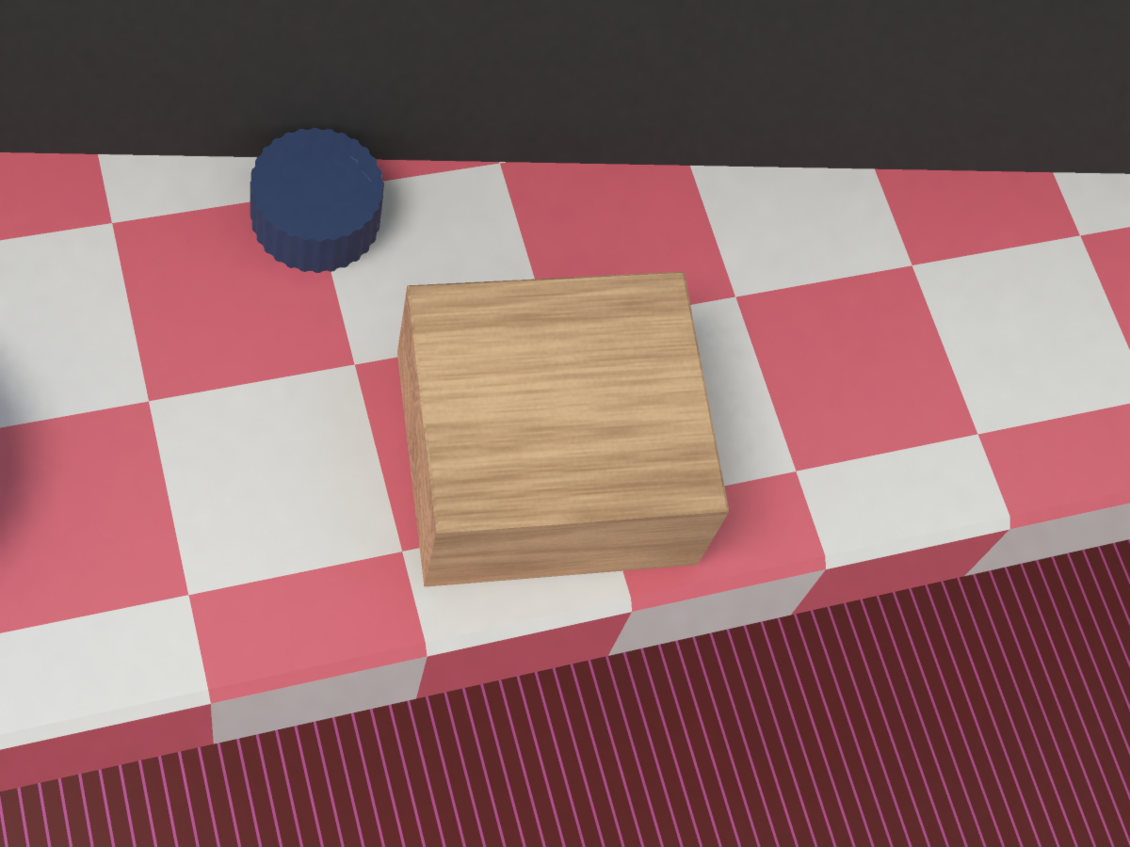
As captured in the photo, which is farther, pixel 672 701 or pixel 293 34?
pixel 672 701

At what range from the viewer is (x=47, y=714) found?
0.320 m

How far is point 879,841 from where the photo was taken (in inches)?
47.04

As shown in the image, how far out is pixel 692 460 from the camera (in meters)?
0.328

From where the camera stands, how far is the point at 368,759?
1.169 m

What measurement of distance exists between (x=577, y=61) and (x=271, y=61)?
0.056 m

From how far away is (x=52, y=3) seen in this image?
0.324 meters

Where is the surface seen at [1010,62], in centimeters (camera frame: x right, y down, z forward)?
(8.6, -6.9, 36.1)

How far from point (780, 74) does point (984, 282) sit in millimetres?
64

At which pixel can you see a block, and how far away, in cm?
(557, 427), 32.6 cm

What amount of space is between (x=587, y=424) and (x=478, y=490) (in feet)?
0.076

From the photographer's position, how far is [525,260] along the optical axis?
0.371m

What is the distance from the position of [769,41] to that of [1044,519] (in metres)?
0.107

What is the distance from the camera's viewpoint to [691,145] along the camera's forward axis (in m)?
0.380

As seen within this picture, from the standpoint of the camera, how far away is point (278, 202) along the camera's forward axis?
35.5 cm

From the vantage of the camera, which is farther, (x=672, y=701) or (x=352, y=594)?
(x=672, y=701)

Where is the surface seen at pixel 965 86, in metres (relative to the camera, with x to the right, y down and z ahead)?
(0.078, -0.066, 0.368)
